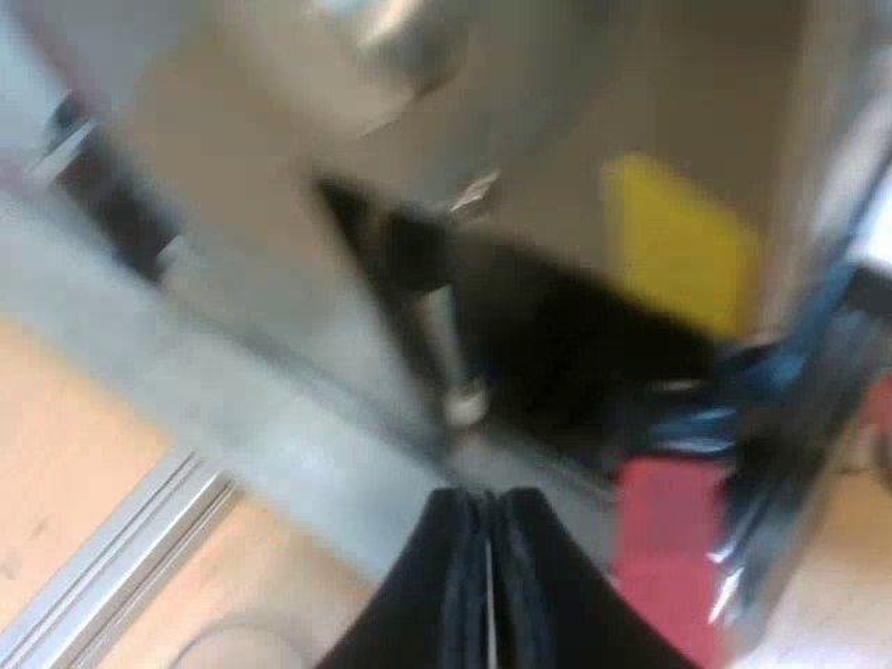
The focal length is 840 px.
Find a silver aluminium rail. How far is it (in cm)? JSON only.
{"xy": [119, 579], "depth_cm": 36.9}
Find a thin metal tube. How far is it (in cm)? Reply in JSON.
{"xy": [449, 349], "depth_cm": 29.1}
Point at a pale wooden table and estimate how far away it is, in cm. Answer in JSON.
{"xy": [84, 460], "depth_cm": 43.1}
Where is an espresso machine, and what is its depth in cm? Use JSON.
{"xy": [279, 209], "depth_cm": 25.9}
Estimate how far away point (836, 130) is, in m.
0.130
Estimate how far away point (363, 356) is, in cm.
32.5
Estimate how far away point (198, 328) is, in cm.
40.6
